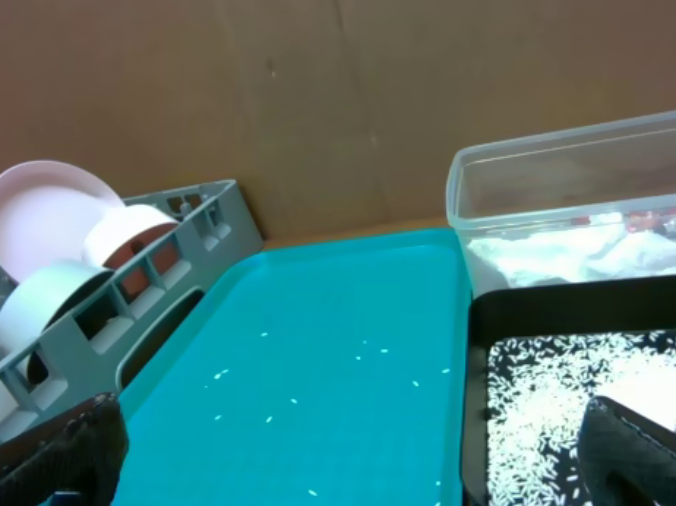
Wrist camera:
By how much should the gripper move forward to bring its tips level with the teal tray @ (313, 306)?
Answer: 35.0 centimeters.
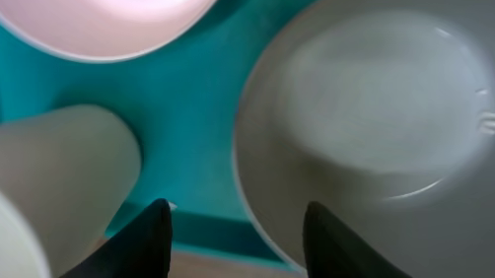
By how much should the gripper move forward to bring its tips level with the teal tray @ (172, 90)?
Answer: 8.0 centimeters.
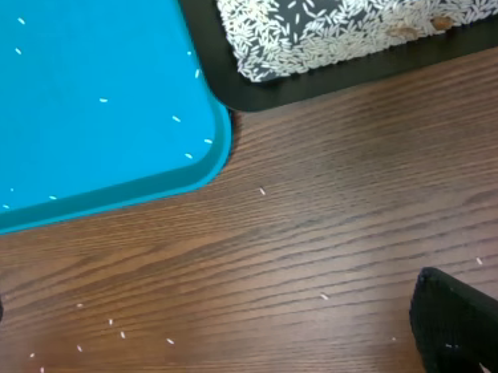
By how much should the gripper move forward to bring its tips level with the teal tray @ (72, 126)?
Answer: 23.9 centimeters.
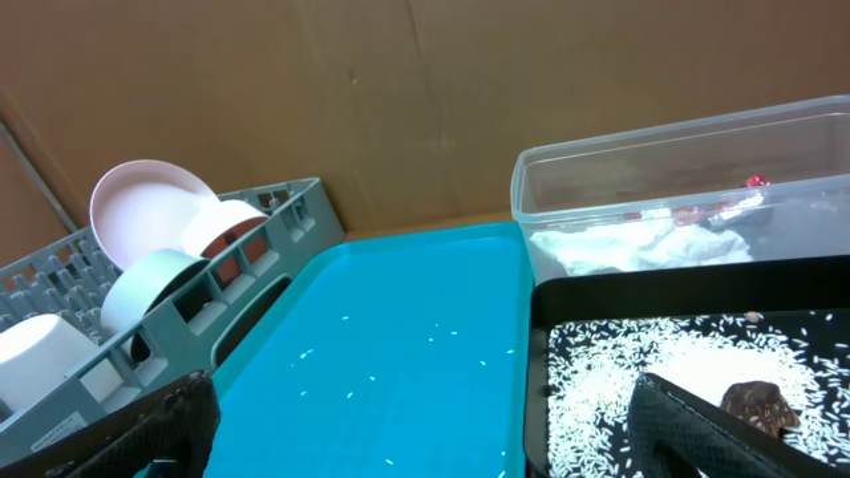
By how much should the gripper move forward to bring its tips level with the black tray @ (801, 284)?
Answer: 20.0 centimeters.
